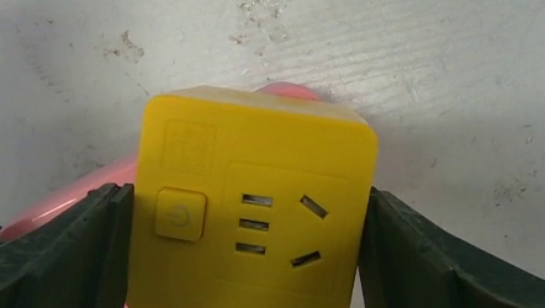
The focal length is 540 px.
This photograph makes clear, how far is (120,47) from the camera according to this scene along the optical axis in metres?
0.252

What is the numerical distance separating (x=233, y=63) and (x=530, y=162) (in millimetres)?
129

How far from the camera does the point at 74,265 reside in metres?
0.100

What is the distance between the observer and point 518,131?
212mm

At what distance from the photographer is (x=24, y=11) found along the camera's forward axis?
0.264 meters

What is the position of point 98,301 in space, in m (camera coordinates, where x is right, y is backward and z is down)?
(-0.037, -0.114, 0.031)

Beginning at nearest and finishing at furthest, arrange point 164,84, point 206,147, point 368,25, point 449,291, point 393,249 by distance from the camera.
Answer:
point 449,291 < point 393,249 < point 206,147 < point 368,25 < point 164,84

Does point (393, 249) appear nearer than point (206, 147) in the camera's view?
Yes

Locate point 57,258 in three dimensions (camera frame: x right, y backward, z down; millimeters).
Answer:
(-37, -91, 18)

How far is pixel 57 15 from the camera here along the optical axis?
0.851 ft

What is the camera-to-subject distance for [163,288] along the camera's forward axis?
5.47 inches

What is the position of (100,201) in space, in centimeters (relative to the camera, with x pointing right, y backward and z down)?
(-4.1, -12.5, 1.1)

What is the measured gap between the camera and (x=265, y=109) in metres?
0.132

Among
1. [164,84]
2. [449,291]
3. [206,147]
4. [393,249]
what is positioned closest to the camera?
[449,291]

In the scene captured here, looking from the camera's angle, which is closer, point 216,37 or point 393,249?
point 393,249

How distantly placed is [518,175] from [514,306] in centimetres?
15.9

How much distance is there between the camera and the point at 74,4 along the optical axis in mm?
256

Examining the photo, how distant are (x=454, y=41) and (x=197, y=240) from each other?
0.455 ft

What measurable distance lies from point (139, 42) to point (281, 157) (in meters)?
0.145

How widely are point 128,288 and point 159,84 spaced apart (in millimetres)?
128

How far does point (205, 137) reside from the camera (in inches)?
5.17

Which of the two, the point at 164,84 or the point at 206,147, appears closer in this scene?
the point at 206,147

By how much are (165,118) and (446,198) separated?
0.134 metres
